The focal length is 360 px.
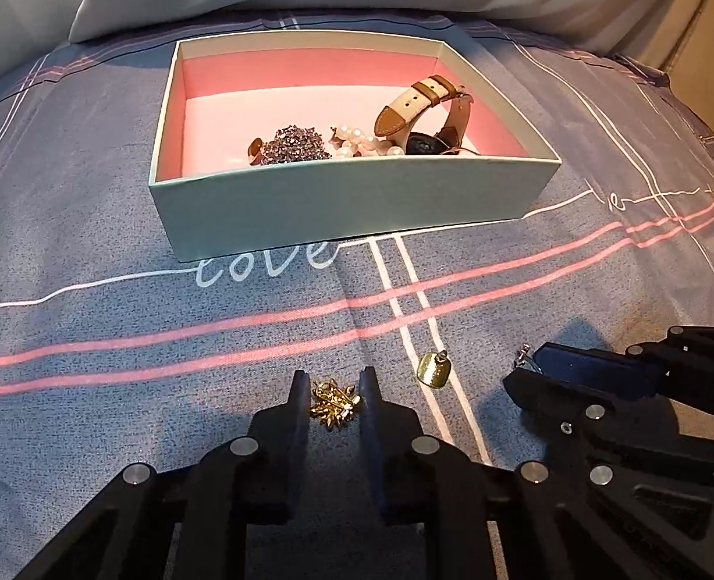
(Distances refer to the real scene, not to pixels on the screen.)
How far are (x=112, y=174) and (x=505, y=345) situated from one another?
0.764 ft

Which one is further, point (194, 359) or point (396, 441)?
point (194, 359)

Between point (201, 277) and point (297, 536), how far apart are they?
11.1cm

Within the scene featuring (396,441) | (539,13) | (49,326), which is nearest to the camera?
(396,441)

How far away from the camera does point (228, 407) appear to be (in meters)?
0.120

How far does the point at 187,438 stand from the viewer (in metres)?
0.110

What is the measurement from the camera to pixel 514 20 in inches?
15.73

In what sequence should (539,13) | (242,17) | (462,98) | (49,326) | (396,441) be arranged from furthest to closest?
(539,13) > (242,17) > (462,98) > (49,326) > (396,441)

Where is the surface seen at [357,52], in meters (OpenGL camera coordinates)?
(0.003, 0.176, -0.223)

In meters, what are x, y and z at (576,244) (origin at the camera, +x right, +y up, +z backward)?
(0.139, 0.028, -0.194)

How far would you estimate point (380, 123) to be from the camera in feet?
0.564

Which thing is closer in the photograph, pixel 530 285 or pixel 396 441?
pixel 396 441

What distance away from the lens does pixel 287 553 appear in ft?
0.311

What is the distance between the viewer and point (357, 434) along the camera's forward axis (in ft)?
0.408

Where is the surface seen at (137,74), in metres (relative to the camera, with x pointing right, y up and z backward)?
(-0.190, 0.190, -0.227)

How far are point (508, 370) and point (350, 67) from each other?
0.232m

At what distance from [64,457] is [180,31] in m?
0.393

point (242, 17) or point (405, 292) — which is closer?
point (405, 292)

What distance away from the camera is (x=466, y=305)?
0.163 metres

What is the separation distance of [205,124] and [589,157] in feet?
1.037

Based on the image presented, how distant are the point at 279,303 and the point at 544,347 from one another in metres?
0.121

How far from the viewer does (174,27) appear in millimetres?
276

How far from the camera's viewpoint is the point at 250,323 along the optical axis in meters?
0.139
